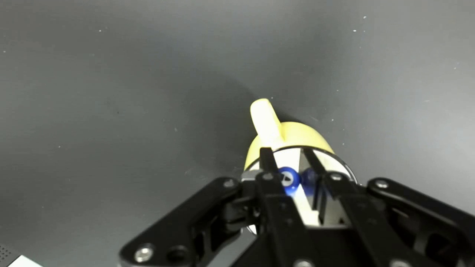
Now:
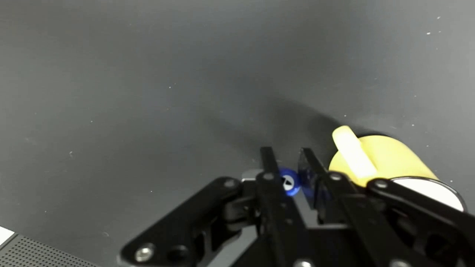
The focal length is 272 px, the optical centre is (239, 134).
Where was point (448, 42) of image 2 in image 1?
[369, 42]
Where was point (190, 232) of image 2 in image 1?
on the gripper
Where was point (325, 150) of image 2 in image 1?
[249, 131]
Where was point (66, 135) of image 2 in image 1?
out of view
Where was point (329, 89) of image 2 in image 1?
[260, 68]
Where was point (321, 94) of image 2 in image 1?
[253, 70]
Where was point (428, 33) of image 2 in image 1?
[353, 30]
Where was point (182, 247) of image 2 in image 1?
on the gripper
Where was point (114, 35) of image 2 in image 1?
out of view
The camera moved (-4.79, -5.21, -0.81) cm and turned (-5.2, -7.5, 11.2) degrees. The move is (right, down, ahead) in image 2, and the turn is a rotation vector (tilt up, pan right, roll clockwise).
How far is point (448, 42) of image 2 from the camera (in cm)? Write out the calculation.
In image 1: (369, 42)
Lens distortion: small
Without the rotation = (369, 42) rotated by (5.2, 7.5, -11.2) degrees = (396, -25)
Disparity in y = -25 − 42 = -67 px
Pixels from centre = -25 − 134 = -159 px
Depth = (focal length × move down − pixels from centre × move ahead) ÷ disparity = (272 × (-5.21) − (-159) × (-0.81)) ÷ (-67) = (-1417.12 − 128.79) ÷ (-67) = -1545.91 ÷ (-67) = 23.1 cm
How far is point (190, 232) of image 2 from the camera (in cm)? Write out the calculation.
In image 1: it moves with the camera, so can't triangulate
Depth ≈ 9.2 cm
